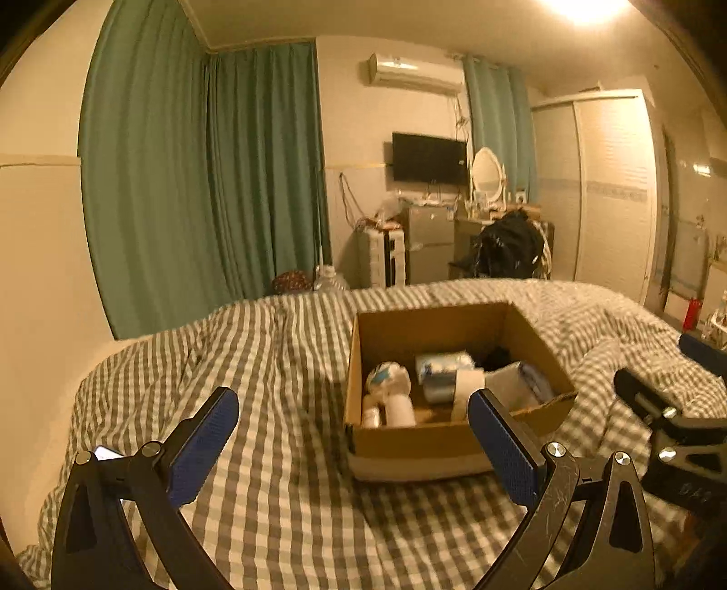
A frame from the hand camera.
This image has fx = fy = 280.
| viewer distance to the checked bed cover at pixel [282, 363] | 38.6 centimetres. |
| blue-white packet position in the image | [443, 363] |
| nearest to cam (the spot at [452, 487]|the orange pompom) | Not in this picture. |
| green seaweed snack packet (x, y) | Not found. |
